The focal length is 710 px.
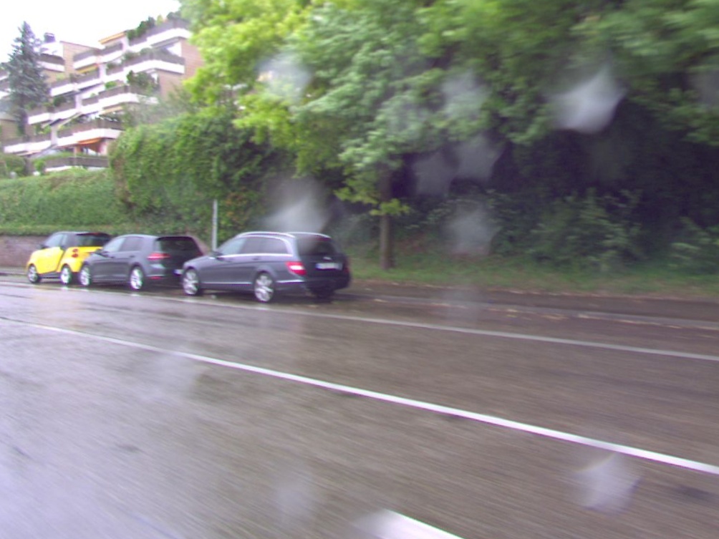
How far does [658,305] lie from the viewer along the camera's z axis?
12.7 m

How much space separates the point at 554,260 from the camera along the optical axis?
1837 centimetres

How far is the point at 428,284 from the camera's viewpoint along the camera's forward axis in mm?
18082

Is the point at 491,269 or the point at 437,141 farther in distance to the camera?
the point at 491,269

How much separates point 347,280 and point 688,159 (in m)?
7.90

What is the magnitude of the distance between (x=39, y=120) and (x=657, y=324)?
215 feet

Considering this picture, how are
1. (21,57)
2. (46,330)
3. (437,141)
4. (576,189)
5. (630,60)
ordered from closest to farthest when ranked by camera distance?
(630,60) → (46,330) → (437,141) → (576,189) → (21,57)

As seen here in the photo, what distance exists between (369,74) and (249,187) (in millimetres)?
10237

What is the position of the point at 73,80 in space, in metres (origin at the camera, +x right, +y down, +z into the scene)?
(-24.88, -16.31, 66.44)

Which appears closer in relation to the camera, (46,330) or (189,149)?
(46,330)

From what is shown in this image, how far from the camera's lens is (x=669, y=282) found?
14163mm

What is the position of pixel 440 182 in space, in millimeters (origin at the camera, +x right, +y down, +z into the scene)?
(3095, -3167, 26591)

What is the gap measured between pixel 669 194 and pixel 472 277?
17.7ft

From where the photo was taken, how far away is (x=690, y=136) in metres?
12.9

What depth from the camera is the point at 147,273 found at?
61.5 ft

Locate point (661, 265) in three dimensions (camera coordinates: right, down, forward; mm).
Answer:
(6748, -56, 15239)

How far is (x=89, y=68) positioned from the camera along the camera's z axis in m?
68.4

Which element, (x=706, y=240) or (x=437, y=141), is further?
(x=706, y=240)

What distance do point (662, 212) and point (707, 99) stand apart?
13.9 ft

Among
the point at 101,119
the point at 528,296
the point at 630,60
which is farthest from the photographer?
the point at 101,119

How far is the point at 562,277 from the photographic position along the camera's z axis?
55.6 feet

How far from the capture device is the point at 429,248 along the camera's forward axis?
2288 centimetres

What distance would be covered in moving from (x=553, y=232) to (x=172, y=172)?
13.1m
